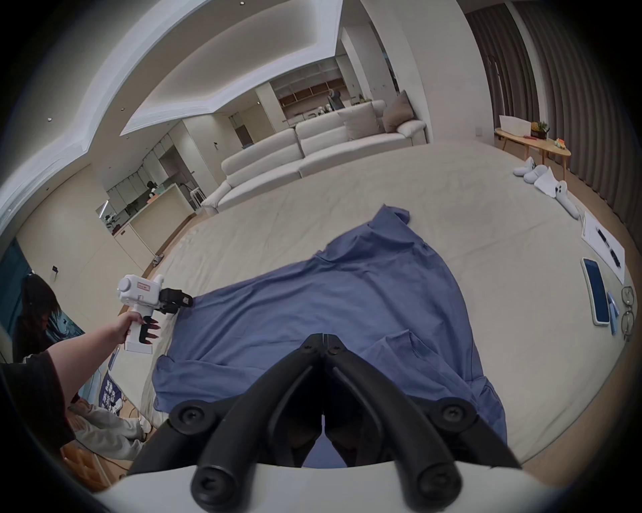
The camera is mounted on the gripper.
### I'd like to know which is nearer the camera: the wide bed located at column 435, row 195 or the spot at pixel column 411, row 152.
the wide bed located at column 435, row 195

### I need to know which of the blue short-sleeved shirt located at column 347, row 313 and the spot at pixel column 458, row 350 is farther from the camera.
the blue short-sleeved shirt located at column 347, row 313

### What distance is there between the wide bed located at column 435, row 195 and the blue short-sleeved shirt located at column 347, row 313? In cm, please. Round it.
41cm

### Is the spot at pixel column 265, row 178 set back farther from the camera than the spot at pixel column 391, row 270?
yes

### Check whether the spot at pixel column 305, row 215 lies at a greater depth than the spot at pixel column 187, row 132.
no

### Estimate how far the spot at pixel column 391, row 270 lies from the spot at pixel column 187, row 132 in the physical scene. In cm, please. Round it.
548cm

### Compute the depth of the spot at pixel column 312, row 311 in camera coordinates. In cm, please. Round it.
32cm

